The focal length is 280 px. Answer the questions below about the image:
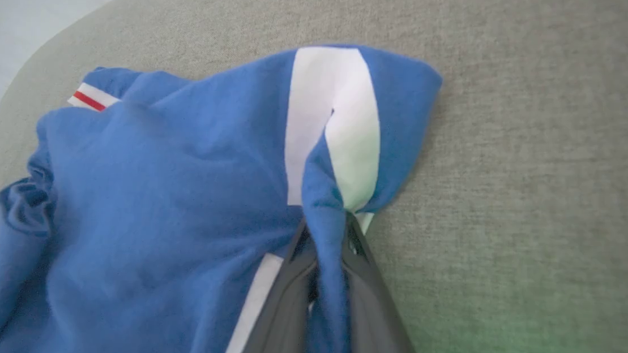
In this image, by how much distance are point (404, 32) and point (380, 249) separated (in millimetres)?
91

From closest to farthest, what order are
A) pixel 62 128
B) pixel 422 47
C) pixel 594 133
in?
1. pixel 594 133
2. pixel 422 47
3. pixel 62 128

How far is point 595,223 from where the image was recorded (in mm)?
72

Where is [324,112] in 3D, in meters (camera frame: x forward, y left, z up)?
(0.094, -0.003, 0.021)

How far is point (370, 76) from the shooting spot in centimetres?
8.7

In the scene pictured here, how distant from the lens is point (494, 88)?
0.308 feet

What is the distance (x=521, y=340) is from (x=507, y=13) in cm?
11.3

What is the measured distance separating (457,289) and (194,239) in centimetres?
8.5

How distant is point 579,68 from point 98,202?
0.589 feet

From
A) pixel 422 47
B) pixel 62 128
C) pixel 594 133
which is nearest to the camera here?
pixel 594 133

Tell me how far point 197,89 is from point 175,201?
0.046m

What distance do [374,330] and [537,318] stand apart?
0.052 metres

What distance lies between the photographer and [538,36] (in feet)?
0.306

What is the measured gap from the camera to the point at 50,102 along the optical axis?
26.0 cm

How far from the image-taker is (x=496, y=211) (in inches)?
3.26

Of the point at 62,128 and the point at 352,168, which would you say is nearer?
the point at 352,168

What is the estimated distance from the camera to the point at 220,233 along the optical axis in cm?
9.5

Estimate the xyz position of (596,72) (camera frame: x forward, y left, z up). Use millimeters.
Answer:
(82, -91, 34)

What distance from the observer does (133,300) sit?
0.096m

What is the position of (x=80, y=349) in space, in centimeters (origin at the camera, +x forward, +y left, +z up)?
(9.6, 8.2, -6.1)

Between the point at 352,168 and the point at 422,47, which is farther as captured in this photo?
the point at 422,47

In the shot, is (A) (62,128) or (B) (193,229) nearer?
(B) (193,229)

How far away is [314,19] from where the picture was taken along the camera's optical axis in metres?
0.143
